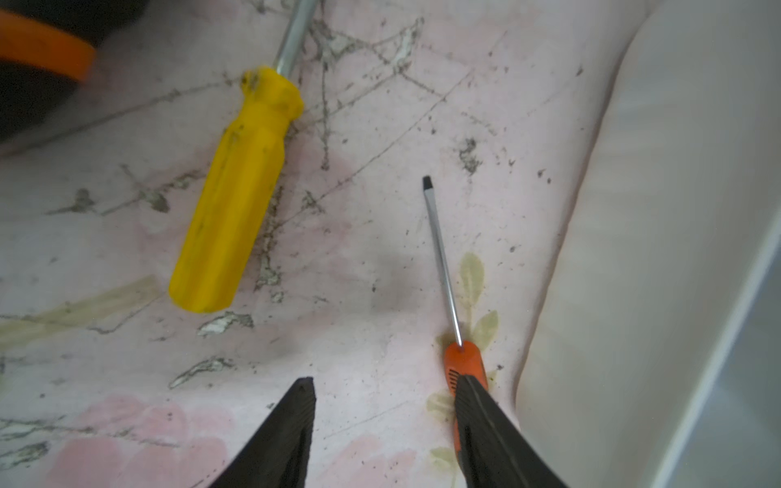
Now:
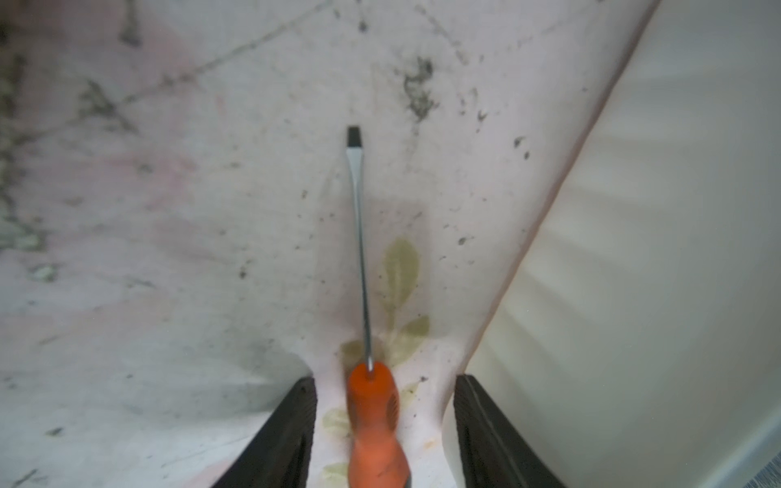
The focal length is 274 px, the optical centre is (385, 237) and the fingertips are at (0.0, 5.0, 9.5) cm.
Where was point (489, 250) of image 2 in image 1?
[533, 253]
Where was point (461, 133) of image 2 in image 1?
[499, 176]
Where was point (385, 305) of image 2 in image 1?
[464, 304]
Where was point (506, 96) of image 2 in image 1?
[526, 146]
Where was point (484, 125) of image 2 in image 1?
[514, 168]
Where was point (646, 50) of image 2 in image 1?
[619, 94]
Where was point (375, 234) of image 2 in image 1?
[451, 252]
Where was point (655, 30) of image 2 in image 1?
[622, 81]
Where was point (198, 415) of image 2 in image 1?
[346, 396]
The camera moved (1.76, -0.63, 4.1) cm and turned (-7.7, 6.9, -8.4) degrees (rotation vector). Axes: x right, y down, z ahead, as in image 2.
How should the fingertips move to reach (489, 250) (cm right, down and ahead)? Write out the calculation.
In image 1: (533, 253)
Lens distortion: small
With the camera's turn undone = (533, 253) rotated by (7.7, -6.9, 8.4) degrees = (491, 234)
Parallax in y = 234 - 250 = -16 px
Pixels from centre = 234 - 237 = -3 px
Depth = (focal length · move down - pixels from centre · move ahead) / parallax = (274 · (-0.63) - (-3) · 4.1) / (-16) = (-172.62 - (-12.3)) / (-16) = -160.32 / (-16) = 10.0 cm
Right of the camera = (x - centre x) · depth / focal length = (489 - 385) · 10.0 / 274 = 3.8 cm
Down from the camera = (y - centre y) · depth / focal length = (250 - 237) · 10.0 / 274 = 0.5 cm
Offset = (right, down, depth) - fingertips = (3.8, 0.5, 10.0) - (0.0, 5.0, 9.5) = (3.8, -4.5, 0.5) cm
Would closing now pinch that exact spot? no
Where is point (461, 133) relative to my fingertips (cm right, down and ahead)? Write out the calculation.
In image 1: (499, 176)
Lens distortion: small
With the camera's turn undone = (499, 176) rotated by (7.7, -6.9, 8.4) degrees = (475, 155)
Parallax in y = 155 - 133 = 22 px
Pixels from centre = 155 - 237 = -82 px
Depth = (focal length · move down - pixels from centre · move ahead) / parallax = (274 · (-0.63) - (-82) · 4.1) / 22 = (-172.62 - (-336.2)) / 22 = 163.58 / 22 = 7.4 cm
Right of the camera ≈ 2.1 cm
Down from the camera ≈ -2.6 cm
Offset = (right, down, depth) - fingertips = (2.1, -2.6, 7.4) - (0.0, 5.0, 9.5) = (2.1, -7.6, -2.1) cm
Would closing now pinch that exact spot? no
